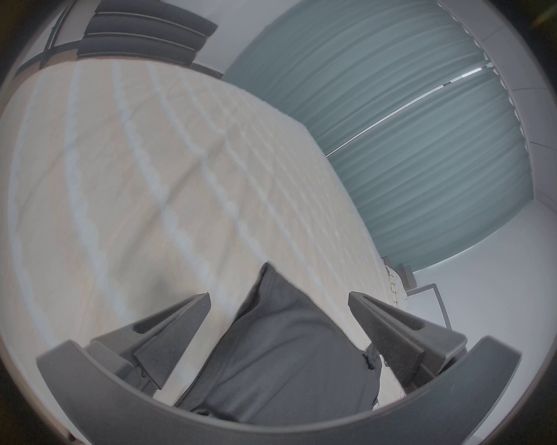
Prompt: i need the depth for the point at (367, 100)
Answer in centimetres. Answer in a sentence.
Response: That's 101.9 centimetres.

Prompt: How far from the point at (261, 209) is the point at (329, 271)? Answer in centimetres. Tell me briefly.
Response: Somewhere around 21.4 centimetres.

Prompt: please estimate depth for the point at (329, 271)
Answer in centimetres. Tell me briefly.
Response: About 32.7 centimetres.

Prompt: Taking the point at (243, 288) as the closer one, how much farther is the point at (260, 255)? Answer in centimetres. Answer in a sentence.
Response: The gap is 4.0 centimetres.

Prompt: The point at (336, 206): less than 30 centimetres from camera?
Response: No.

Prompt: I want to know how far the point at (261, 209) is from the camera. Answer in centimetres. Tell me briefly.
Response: 24.2 centimetres, roughly.

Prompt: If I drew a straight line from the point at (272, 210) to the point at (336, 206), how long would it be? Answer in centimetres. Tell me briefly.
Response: About 43.3 centimetres, straight-line.

